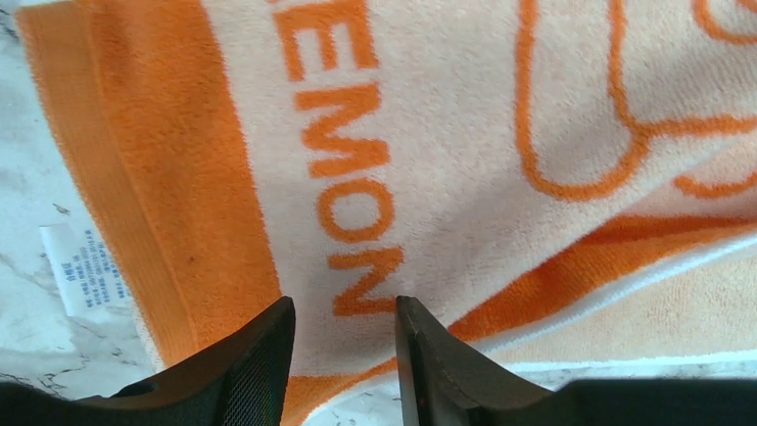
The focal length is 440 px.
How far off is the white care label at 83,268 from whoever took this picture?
Estimated at 15.3cm.
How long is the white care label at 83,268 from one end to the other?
Somewhere around 3.3cm.
